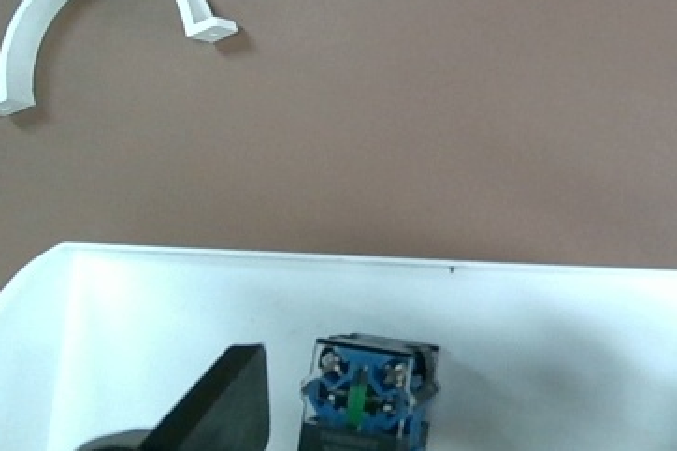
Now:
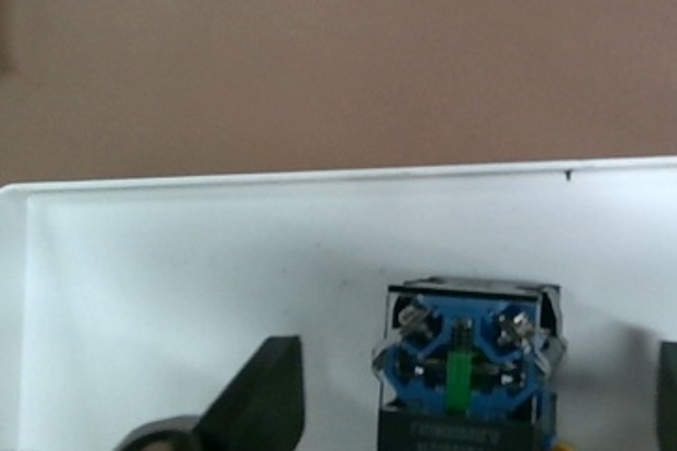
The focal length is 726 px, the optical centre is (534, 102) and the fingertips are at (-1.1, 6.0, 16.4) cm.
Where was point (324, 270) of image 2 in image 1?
[280, 321]
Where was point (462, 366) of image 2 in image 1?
[359, 396]
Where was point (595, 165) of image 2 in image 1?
[470, 265]
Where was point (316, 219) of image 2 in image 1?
[278, 286]
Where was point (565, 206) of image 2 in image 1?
[449, 291]
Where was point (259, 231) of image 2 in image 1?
[237, 290]
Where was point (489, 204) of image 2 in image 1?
[397, 286]
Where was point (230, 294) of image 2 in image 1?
[213, 333]
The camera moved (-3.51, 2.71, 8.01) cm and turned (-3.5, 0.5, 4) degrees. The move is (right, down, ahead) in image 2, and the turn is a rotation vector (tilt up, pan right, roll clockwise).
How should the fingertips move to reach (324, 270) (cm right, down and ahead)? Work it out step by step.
Match in image 1: (280, 321)
Lens distortion: small
With the camera's turn undone = (280, 321) rotated by (3.5, -0.5, -4) degrees = (291, 291)
Disparity in x = 291 − 324 = -33 px
Pixels from centre = 291 − 534 = -243 px
Depth = (focal length × move right − pixels from centre × move ahead) ÷ disparity = (726 × (-3.51) − (-243) × 8.01) ÷ (-33) = (-2548.26 − (-1946.43)) ÷ (-33) = -601.83 ÷ (-33) = 18.2 cm
Right of the camera = (x − centre x) × depth ÷ focal length = (324 − 534) × 18.2 ÷ 726 = -5.3 cm
Down from the camera = (y − centre y) × depth ÷ focal length = (270 − 102) × 18.2 ÷ 726 = 4.2 cm
From the fingertips = (right, down, depth) − fingertips = (-5.3, 4.2, 18.2) − (-1.1, 6.0, 16.4) = (-4.2, -1.8, 1.8) cm
If I closed now, would that point be between the fingertips? no
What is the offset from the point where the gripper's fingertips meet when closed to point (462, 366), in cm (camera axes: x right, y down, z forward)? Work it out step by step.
Match in image 1: (359, 396)
Lens distortion: small
With the camera's turn undone = (359, 396) rotated by (3.5, -0.5, -4) degrees = (375, 357)
Disparity in x = 375 − 462 = -87 px
Pixels from centre = 375 − 534 = -159 px
Depth = (focal length × move right − pixels from centre × move ahead) ÷ disparity = (726 × (-3.51) − (-159) × 8.01) ÷ (-87) = (-2548.26 − (-1273.59)) ÷ (-87) = -1274.67 ÷ (-87) = 14.7 cm
Right of the camera = (x − centre x) × depth ÷ focal length = (462 − 534) × 14.7 ÷ 726 = -1.5 cm
Down from the camera = (y − centre y) × depth ÷ focal length = (366 − 102) × 14.7 ÷ 726 = 5.3 cm
From the fingertips = (right, down, depth) − fingertips = (-1.5, 5.3, 14.7) − (-1.1, 6.0, 16.4) = (-0.4, -0.7, -1.7) cm
If I closed now, would that point be between the fingertips? yes
